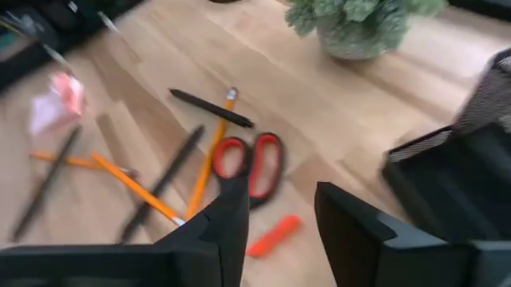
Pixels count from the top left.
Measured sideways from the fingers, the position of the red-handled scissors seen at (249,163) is 2.2 cm left.
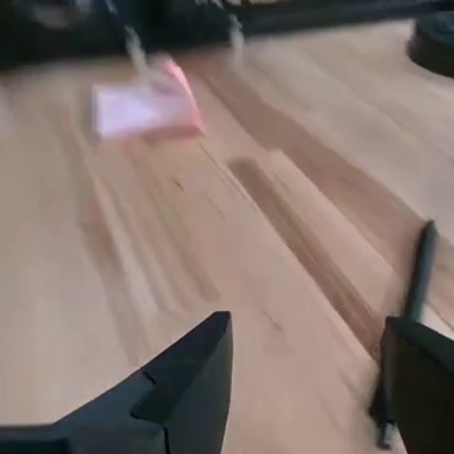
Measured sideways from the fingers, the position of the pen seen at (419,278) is 6.6 cm right.
